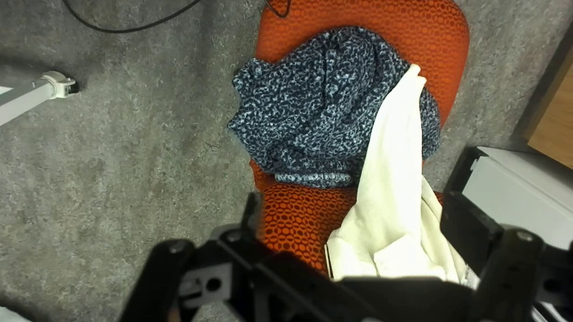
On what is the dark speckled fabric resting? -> On the chair
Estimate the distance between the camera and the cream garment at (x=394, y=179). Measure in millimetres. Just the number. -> 655
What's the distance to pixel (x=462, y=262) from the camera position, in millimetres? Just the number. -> 597
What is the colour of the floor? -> Mottled grey
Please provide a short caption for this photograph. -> Two crumpled pieces of fabric rest on a chair, viewed from above by a gripper-mounted camera.
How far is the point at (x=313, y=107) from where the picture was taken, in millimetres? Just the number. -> 656
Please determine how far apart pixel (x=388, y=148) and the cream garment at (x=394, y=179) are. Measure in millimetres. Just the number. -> 70
